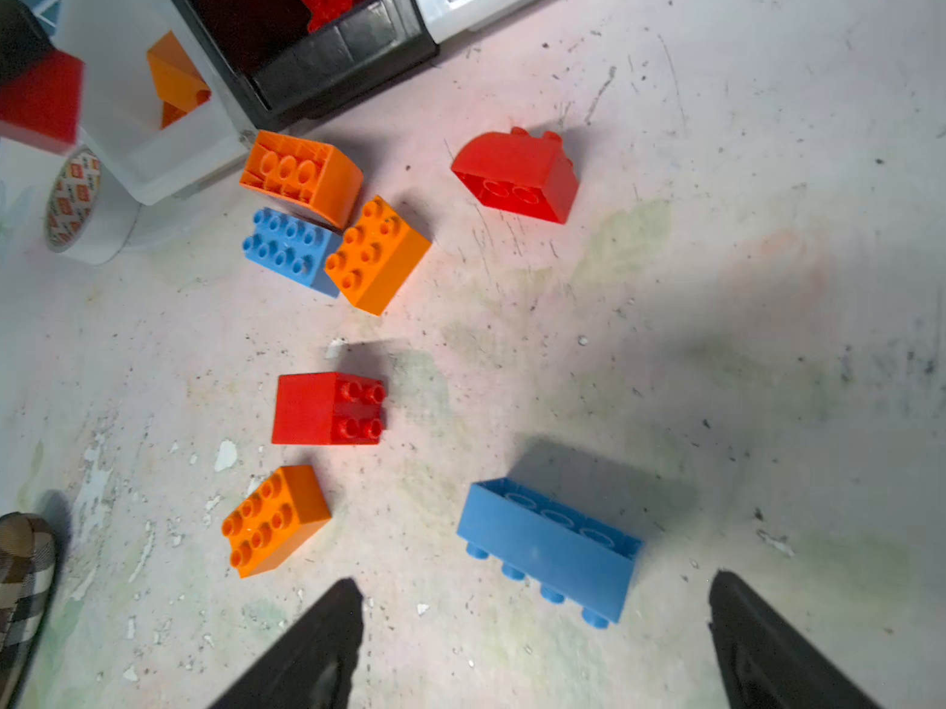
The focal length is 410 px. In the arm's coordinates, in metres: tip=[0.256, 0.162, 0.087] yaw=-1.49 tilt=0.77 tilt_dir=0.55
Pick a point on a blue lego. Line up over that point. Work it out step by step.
Blue lego: at (549, 544)
Where the gripper would land: (581, 551)
Error right in the picture ≈ -0.011 m
Error up in the picture ≈ 0.001 m
Picture right, in the arm's axes = (cos(yaw), sin(yaw)) = (cos(-1.49), sin(-1.49)) = (0.081, -0.997)
Picture up, in the arm's axes = (-sin(yaw), cos(yaw)) = (0.997, 0.081)
Move = error right × picture right + error up × picture up = -0.011 × (0.081, -0.997) + 0.001 × (0.997, 0.081) = (0.000, 0.011) m
Goal = tip + move = (0.256, 0.162) + (0.000, 0.011) = (0.256, 0.173) m
Distance to move = √(0.000² + 0.011²) = 0.011 m
Lined up before moving (within 0.02 m)? 0.011 < 0.02, so yes
